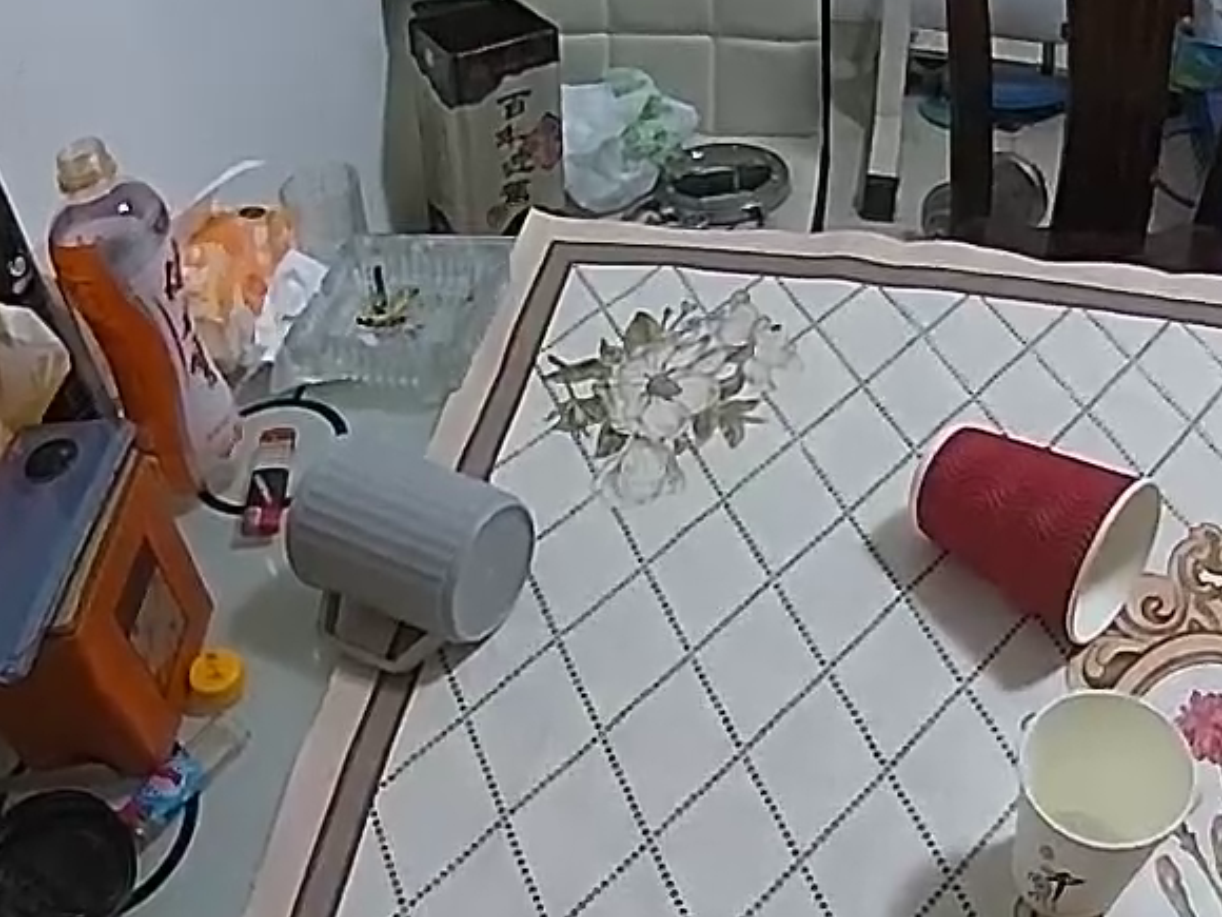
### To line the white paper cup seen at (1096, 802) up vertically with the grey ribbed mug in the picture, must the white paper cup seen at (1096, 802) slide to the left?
yes

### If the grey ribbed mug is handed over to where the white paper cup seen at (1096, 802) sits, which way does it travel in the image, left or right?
right

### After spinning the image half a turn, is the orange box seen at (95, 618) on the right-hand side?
yes

